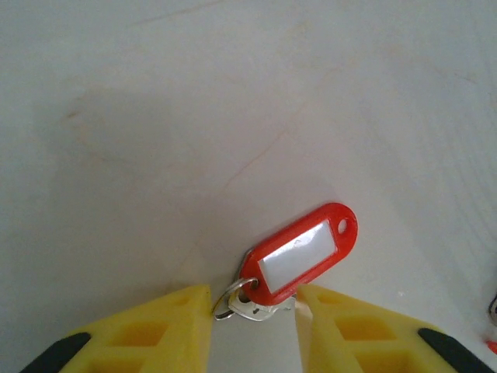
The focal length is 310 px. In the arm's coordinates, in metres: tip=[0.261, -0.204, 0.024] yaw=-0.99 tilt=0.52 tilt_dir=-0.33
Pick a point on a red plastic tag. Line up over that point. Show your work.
Red plastic tag: at (304, 252)
Spot straight below the gripper: (247, 292)
Offset right in the picture ≈ 0.021 m
Offset up in the picture ≈ 0.010 m
Picture right, in the arm's axes = (cos(yaw), sin(yaw)) = (cos(-0.99), sin(-0.99)) = (0.549, -0.836)
Picture up, in the arm's axes = (-sin(yaw), cos(yaw)) = (0.836, 0.549)
Move = offset right × picture right + offset up × picture up = 0.021 × (0.549, -0.836) + 0.010 × (0.836, 0.549) = (0.020, -0.012) m
Target = tip + move = (0.261, -0.204) + (0.020, -0.012) = (0.281, -0.216) m
Length of the move = √(0.020² + (-0.012)²) = 0.023 m
Already lined up (within 0.02 m)? 0.023 ≥ 0.02, so no
